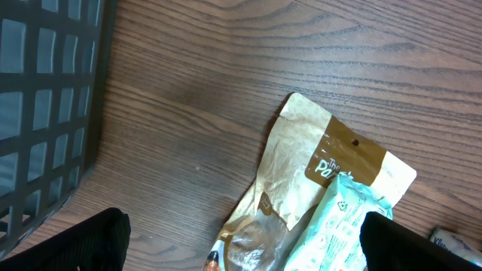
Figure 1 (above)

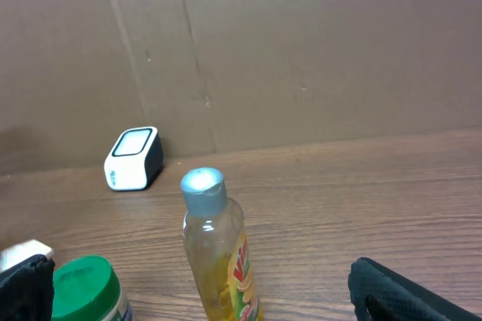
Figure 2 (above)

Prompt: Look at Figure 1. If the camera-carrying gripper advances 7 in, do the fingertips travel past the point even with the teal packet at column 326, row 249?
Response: Yes.

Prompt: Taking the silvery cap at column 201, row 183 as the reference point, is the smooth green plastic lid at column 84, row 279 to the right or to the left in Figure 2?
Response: Left.

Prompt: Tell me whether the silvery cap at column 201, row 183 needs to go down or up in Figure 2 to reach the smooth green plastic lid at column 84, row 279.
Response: Down.

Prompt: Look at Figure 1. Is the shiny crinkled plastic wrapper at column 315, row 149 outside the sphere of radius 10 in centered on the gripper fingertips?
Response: No.

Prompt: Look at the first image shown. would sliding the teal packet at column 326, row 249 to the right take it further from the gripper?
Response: Yes.

